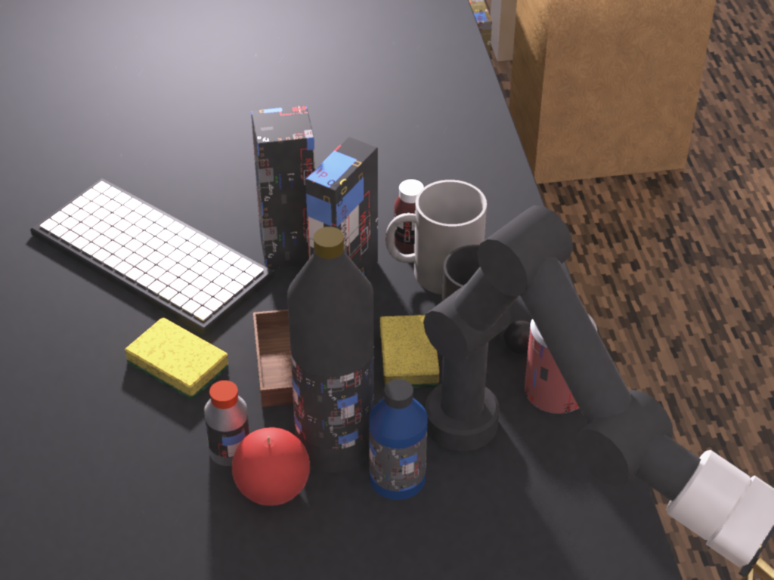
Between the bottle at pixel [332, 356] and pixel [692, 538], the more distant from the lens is pixel [692, 538].
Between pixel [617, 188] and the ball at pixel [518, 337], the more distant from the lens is pixel [617, 188].
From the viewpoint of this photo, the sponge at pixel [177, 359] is 1.76 metres away.
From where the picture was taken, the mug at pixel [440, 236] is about 1.81 metres away.
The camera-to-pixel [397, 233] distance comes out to 1.92 metres.
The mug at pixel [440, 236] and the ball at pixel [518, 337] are 0.15 metres apart.
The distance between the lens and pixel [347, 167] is 1.76 metres.
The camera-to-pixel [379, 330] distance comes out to 1.83 metres.
